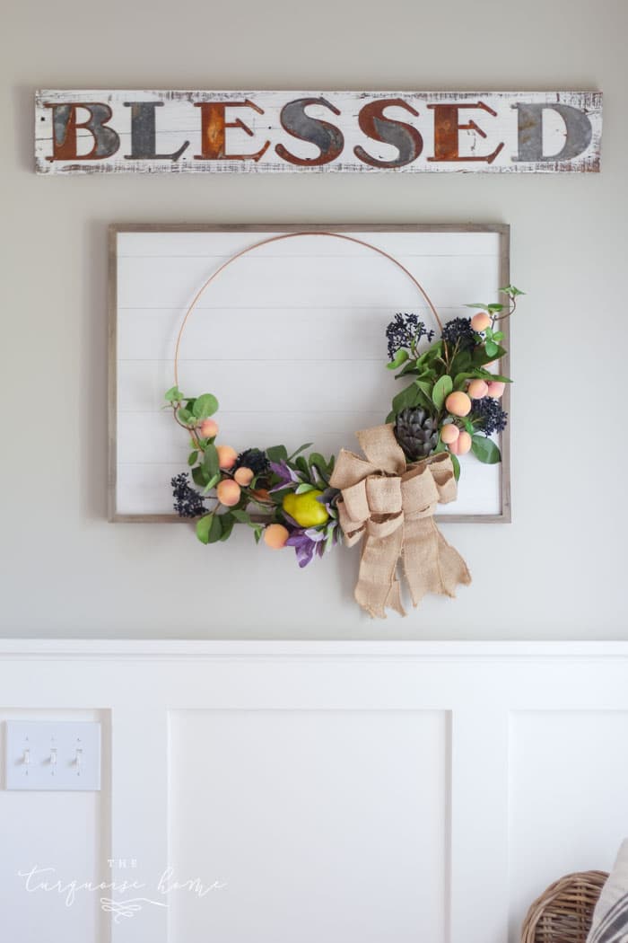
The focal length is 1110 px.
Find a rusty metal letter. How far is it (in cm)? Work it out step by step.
Position in the image: (536, 132)
Endpoints: (517, 131), (592, 133)
Span in the image = sqrt((592 - 517)^2 + (133 - 131)^2) = 75 px
Real span ≈ 12.6 cm
Depth = focal length * real span / span in the image = 1110 * 12.6 / 75 = 186.5 cm
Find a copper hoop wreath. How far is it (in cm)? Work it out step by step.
Position in the image: (278, 241)
Endpoints: (193, 299), (395, 258)
Span in the image = sqrt((395 - 193)^2 + (299 - 258)^2) = 206 px
Real span ≈ 34.5 cm
Depth = focal length * real span / span in the image = 1110 * 34.5 / 206 = 185.9 cm
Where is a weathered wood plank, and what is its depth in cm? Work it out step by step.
Position in the image: (318, 132)
Endpoints: (35, 132), (600, 132)
Span in the image = 600 - 35 = 565 px
Real span ≈ 94.8 cm
Depth = focal length * real span / span in the image = 1110 * 94.8 / 565 = 186.2 cm
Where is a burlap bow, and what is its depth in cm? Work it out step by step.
Position in the image: (397, 522)
Endpoints: (375, 427), (416, 604)
Span in the image = sqrt((416 - 375)^2 + (604 - 427)^2) = 182 px
Real span ≈ 29.7 cm
Depth = focal length * real span / span in the image = 1110 * 29.7 / 182 = 181.1 cm
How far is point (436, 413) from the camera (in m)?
1.828
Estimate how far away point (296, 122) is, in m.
1.869
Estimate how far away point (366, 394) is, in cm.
187.7
